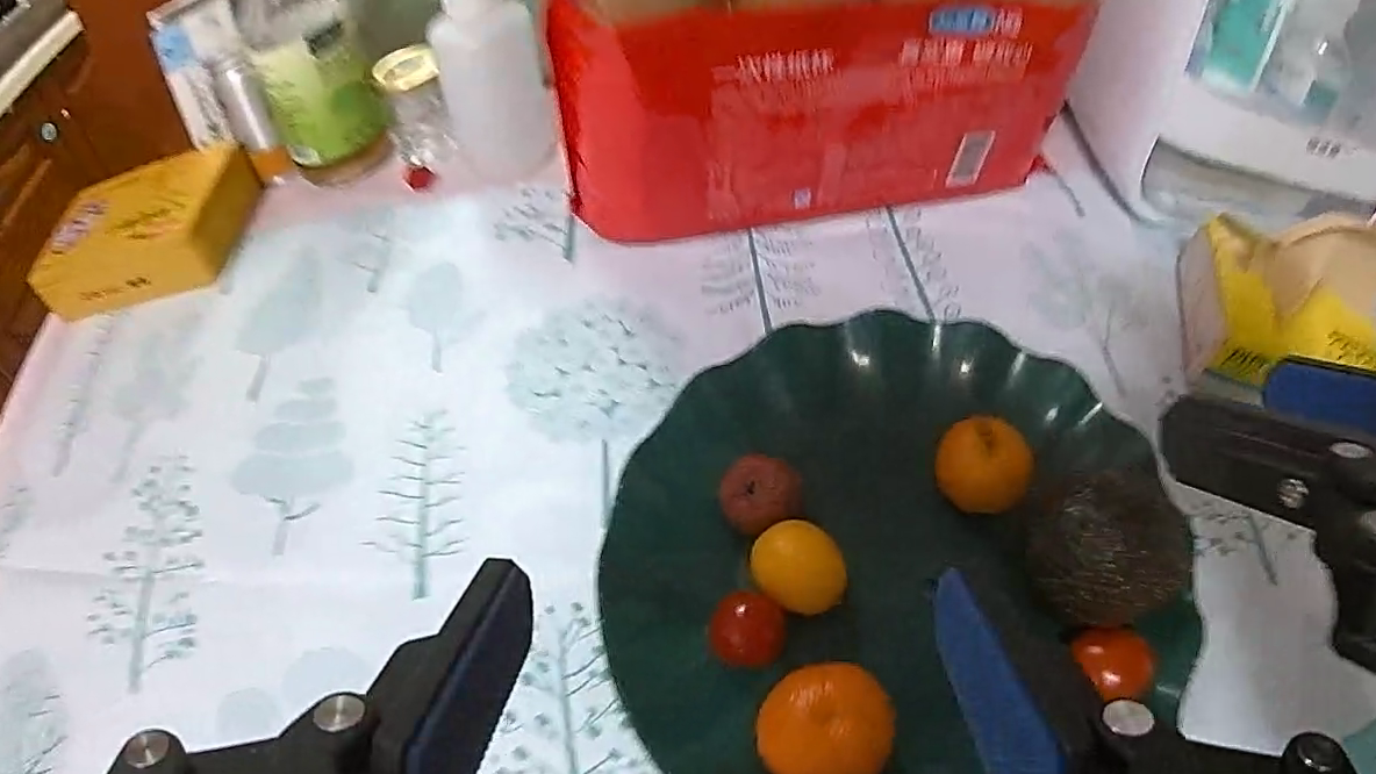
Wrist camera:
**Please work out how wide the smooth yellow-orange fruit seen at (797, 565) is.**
3.7 cm.

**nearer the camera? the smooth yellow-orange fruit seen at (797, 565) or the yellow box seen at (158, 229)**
The smooth yellow-orange fruit.

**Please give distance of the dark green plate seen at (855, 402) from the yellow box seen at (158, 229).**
43.4 cm.

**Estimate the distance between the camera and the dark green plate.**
31.0 cm.

